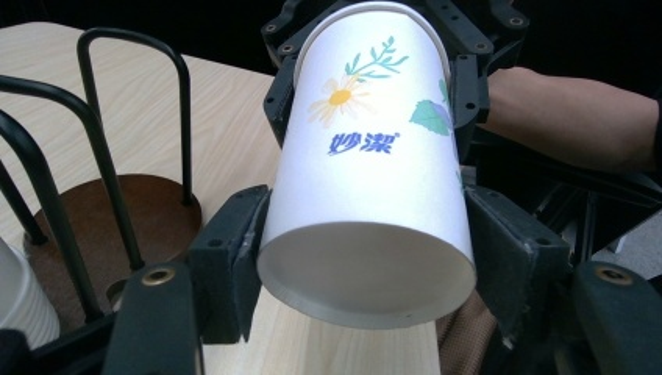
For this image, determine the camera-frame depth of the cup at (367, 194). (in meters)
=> It's about 0.073 meters away.
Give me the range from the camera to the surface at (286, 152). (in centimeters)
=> It's about 9.8 centimeters away.
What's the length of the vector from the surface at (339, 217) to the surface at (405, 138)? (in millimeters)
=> My estimate is 28 millimeters.
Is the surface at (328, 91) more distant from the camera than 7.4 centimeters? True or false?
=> true
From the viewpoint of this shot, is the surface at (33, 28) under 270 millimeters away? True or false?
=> false
